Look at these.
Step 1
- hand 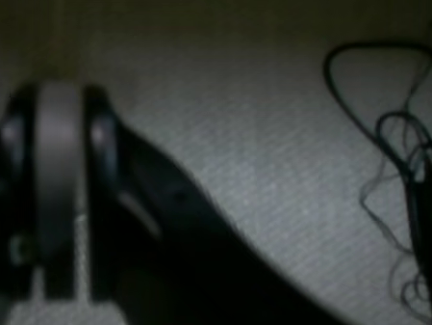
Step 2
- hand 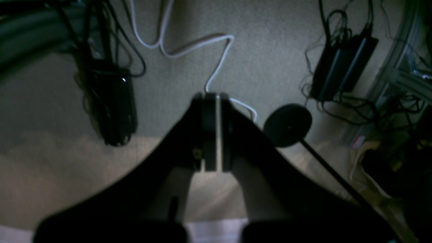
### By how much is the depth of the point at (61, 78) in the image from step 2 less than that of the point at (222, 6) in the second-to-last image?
8.2 cm.

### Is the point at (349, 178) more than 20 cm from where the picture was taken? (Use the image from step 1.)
Yes.

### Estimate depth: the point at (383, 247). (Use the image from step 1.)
About 38.0 cm.

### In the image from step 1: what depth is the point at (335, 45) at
About 38.0 cm.

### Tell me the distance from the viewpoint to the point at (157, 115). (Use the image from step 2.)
About 33.3 cm.

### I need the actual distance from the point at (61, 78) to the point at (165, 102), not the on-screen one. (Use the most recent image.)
About 15.2 cm.

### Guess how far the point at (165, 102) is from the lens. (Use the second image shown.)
About 32.4 cm.

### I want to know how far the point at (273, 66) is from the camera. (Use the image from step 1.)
About 36.2 cm.

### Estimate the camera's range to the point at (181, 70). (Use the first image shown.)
About 33.8 cm.

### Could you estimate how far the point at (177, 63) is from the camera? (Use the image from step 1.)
About 33.7 cm.

